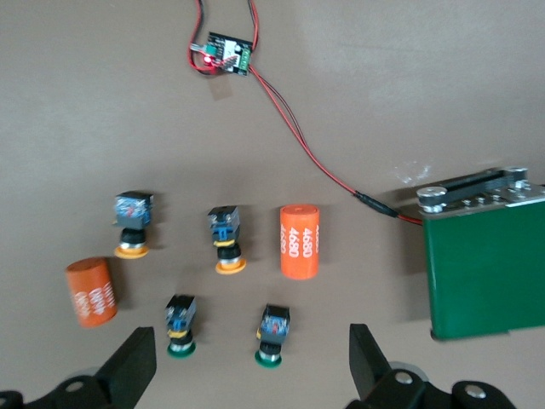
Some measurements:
In the frame, is the orange cylinder at (300, 219) right or left of the jaws? Right
So, is the small circuit board at (226, 48) currently left of my fingers? Yes or no? Yes
Should the gripper move up or down in the image if it needs to get away from the orange cylinder at (300, 219)? Down
which way vertically in the image should the gripper go to move toward the small circuit board at (226, 48), down or up? Up
